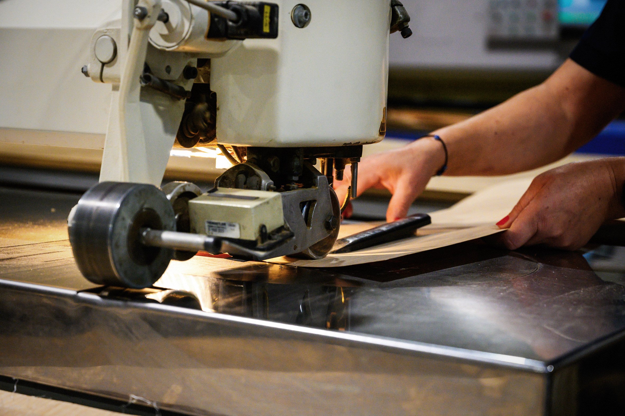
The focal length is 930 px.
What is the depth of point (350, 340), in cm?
72.5
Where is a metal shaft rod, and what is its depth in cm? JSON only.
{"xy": [180, 241], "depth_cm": 76.8}
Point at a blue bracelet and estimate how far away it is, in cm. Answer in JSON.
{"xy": [446, 154], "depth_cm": 136.9}
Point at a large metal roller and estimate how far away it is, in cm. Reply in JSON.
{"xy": [120, 233], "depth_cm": 76.1}
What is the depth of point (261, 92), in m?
0.851
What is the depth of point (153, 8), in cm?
79.9
